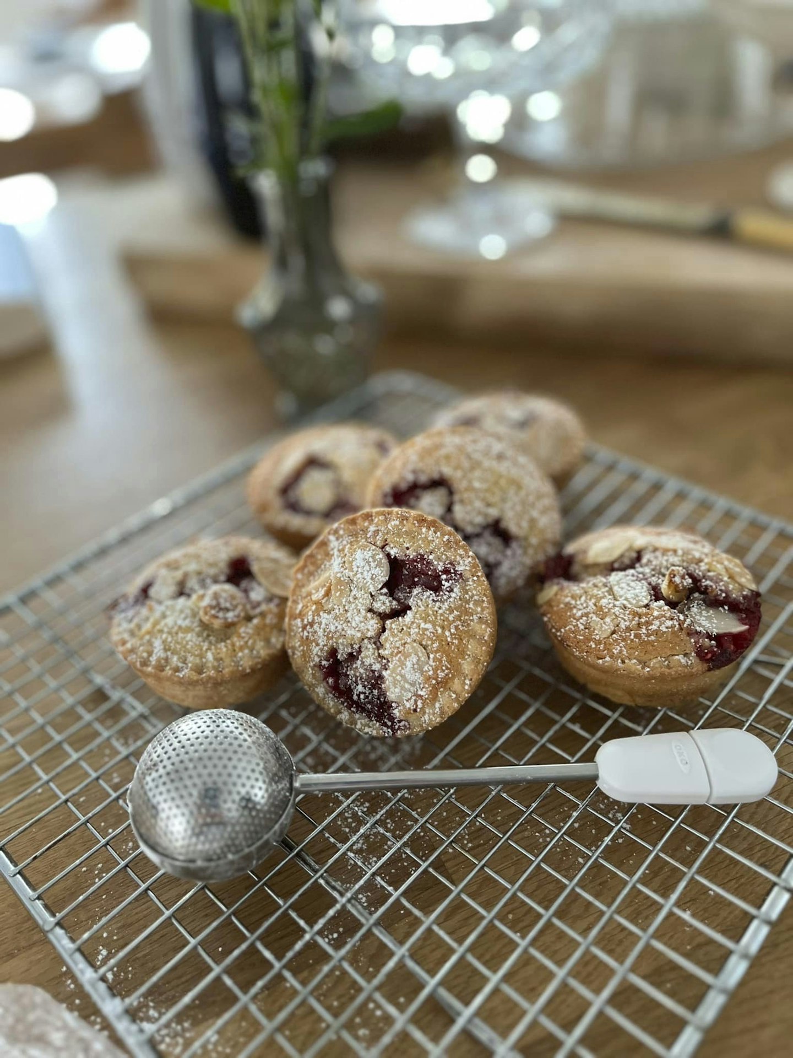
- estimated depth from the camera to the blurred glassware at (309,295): 606 millimetres
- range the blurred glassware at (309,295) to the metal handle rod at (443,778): 278 millimetres
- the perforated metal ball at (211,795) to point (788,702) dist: 198 millimetres
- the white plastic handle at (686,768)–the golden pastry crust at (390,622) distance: 103 millimetres
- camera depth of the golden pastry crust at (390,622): 421 millimetres
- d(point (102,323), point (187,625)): 372 millimetres
